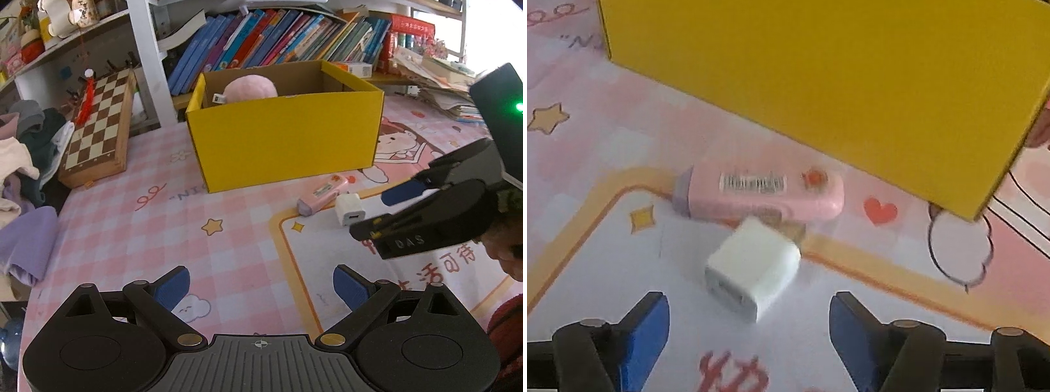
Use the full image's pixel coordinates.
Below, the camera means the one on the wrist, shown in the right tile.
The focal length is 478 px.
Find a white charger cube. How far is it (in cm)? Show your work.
Location: (753, 276)
Endpoints: (722, 302), (781, 233)
Apparent size = √((781 - 722)² + (302 - 233)²) = 91 px
Real size ≈ 3.6 cm
Distance = focal length · real size / apparent size = 478 · 3.6 / 91 = 18.9 cm
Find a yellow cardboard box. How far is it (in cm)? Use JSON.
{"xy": [813, 31], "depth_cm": 19.4}
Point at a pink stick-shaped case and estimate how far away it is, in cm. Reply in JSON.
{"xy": [763, 191], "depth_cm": 20.7}
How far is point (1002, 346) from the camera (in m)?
0.080
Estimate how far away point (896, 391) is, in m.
0.071
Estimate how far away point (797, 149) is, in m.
0.247
